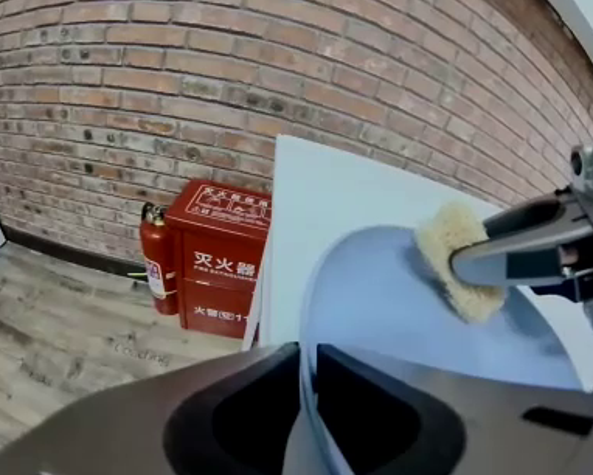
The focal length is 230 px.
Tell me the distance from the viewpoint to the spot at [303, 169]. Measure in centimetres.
Estimated at 35.8 cm.
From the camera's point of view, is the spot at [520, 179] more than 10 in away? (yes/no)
Yes
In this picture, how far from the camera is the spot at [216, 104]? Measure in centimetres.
About 54.9 cm.
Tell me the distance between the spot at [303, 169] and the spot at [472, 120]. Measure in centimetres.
Around 62.6 cm.
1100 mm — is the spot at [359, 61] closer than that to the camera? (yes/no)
Yes
